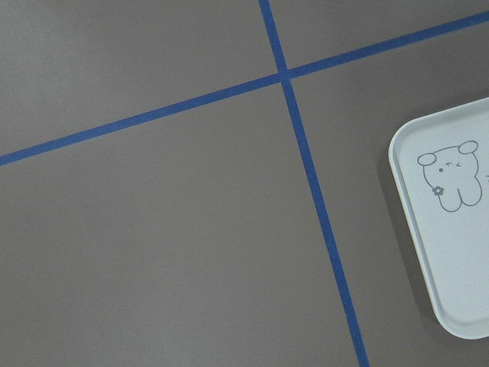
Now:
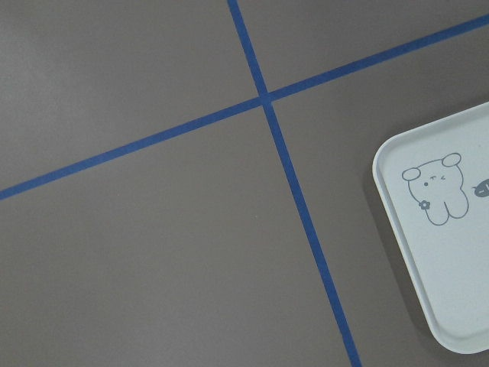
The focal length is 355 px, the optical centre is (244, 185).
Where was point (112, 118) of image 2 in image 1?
[128, 87]
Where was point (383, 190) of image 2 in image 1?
[398, 174]
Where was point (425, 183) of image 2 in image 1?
[440, 169]
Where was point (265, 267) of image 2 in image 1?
[274, 245]
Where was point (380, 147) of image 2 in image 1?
[397, 131]
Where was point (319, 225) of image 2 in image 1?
[331, 205]
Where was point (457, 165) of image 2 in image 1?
[473, 153]
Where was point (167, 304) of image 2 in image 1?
[174, 277]
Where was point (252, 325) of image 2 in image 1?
[258, 302]
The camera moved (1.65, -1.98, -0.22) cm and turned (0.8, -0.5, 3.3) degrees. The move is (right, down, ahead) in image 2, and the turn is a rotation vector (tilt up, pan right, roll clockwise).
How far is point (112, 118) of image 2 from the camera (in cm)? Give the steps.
Same point in image 1: (128, 87)
Lens distortion: small
With the camera's turn undone = (128, 87) rotated by (-0.8, 0.5, -3.3) degrees = (127, 99)
Disparity in y = 99 - 118 = -19 px
Pixels from centre = 99 - 185 = -86 px
Depth = (focal length * move down - pixels from centre * move ahead) / disparity = (355 * (-1.98) - (-86) * (-0.22)) / (-19) = (-702.9 - 18.92) / (-19) = -721.82 / (-19) = 38.0 cm
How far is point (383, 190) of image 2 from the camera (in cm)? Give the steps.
Same point in image 1: (398, 174)
Lens distortion: small
With the camera's turn undone = (398, 174) rotated by (-0.8, 0.5, -3.3) degrees = (401, 170)
Disparity in y = 170 - 190 = -20 px
Pixels from centre = 170 - 185 = -15 px
Depth = (focal length * move down - pixels from centre * move ahead) / disparity = (355 * (-1.98) - (-15) * (-0.22)) / (-20) = (-702.9 - 3.3) / (-20) = -706.2 / (-20) = 35.3 cm
